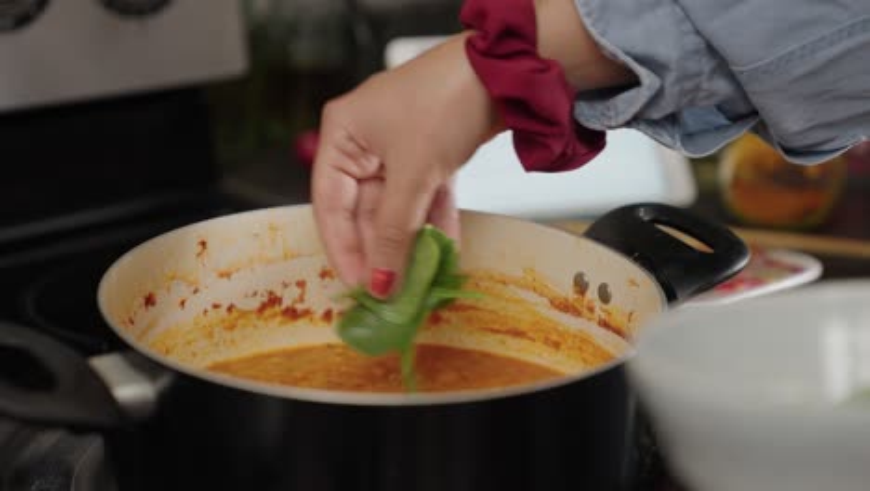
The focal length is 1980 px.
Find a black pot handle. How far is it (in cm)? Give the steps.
Location: (672, 250)
Opposite edges: (595, 222), (742, 268)
Size in the image = sqrt((742 - 595)^2 + (268 - 222)^2) = 154 px
True size: about 6.5 cm
Distance from the camera = focal length * true size / size in the image = 1980 * 6.5 / 154 = 83.6 cm
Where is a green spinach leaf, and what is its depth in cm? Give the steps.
Location: (406, 304)
Opposite edges: (365, 352), (454, 244)
Size in the image = sqrt((454 - 365)^2 + (352 - 244)^2) = 140 px
True size: about 5.7 cm
Distance from the camera = focal length * true size / size in the image = 1980 * 5.7 / 140 = 80.6 cm
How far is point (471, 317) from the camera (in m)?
0.950
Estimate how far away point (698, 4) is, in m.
0.727
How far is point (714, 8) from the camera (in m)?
0.724
